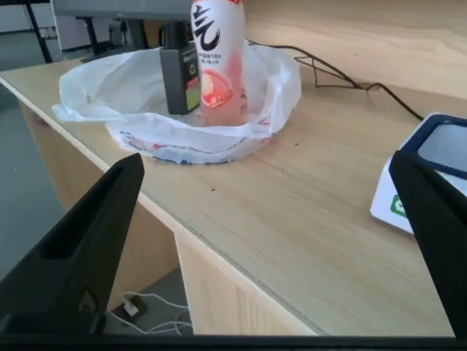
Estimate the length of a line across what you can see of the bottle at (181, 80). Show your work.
True span ≈ 13.5 cm
Edges: (173, 21), (186, 113)
Span in the image = √((186 − 173)² + (113 − 21)²) = 93 px
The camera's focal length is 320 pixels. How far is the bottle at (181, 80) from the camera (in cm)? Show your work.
Distance from the camera = focal length × true span ÷ span in the image = 320 × 13.5 ÷ 93 = 46.5 cm
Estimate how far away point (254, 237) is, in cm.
30.1
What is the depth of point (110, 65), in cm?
49.7
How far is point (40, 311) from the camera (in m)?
0.062
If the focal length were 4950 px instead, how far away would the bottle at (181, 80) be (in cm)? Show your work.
Distance from the camera = focal length × true span ÷ span in the image = 4950 × 13.5 ÷ 93 = 718.5 cm
